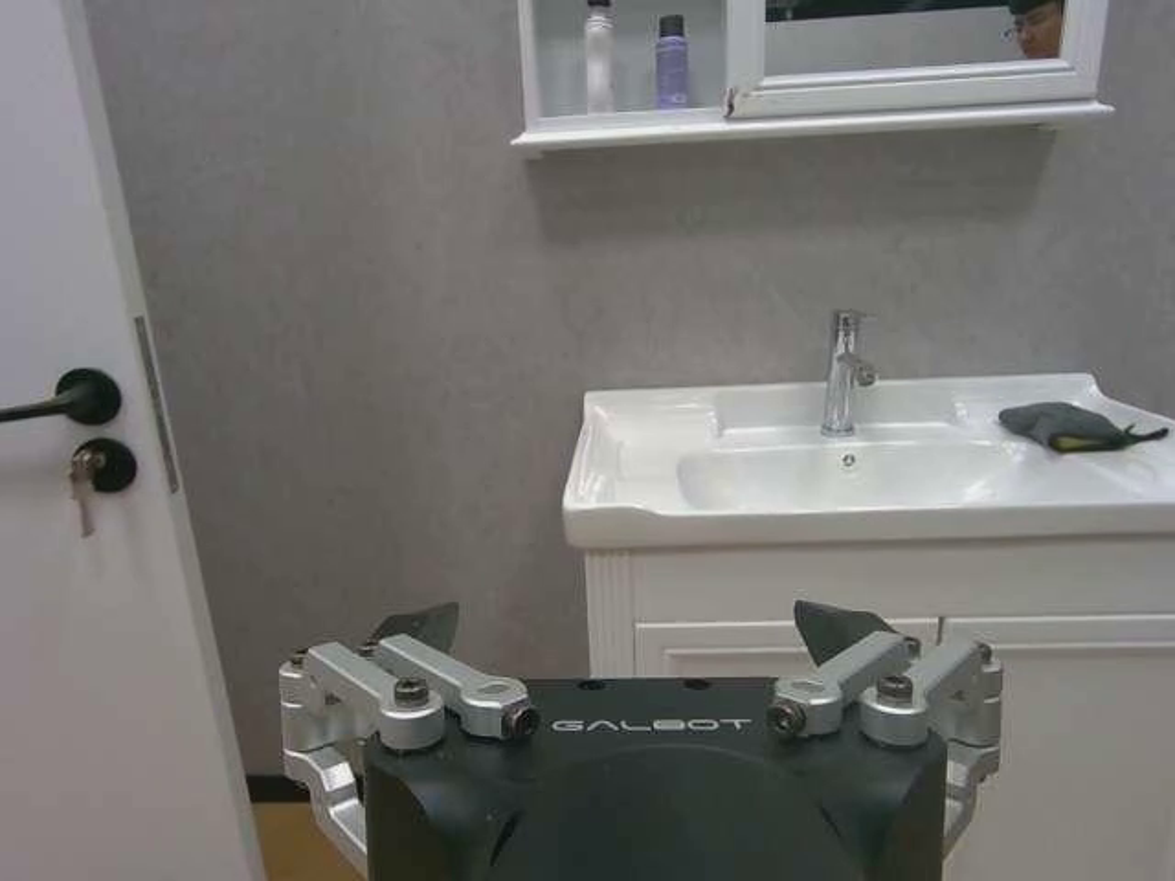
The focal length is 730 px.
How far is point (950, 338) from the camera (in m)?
1.14
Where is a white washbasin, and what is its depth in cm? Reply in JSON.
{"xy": [680, 467], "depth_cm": 105.6}
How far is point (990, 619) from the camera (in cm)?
76.4
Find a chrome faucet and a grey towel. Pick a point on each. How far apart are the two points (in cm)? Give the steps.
Chrome faucet: at (850, 371), depth ≈ 106.8 cm
Grey towel: at (1058, 426), depth ≈ 98.2 cm
Difference across the image ≈ 26.8 cm
Depth difference = 106.8 − 98.2 = 8.6 cm
Total distance = √(difference across the image² + depth difference²) = √(26.8² + 8.6²) = 28.1 cm
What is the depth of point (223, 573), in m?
1.32
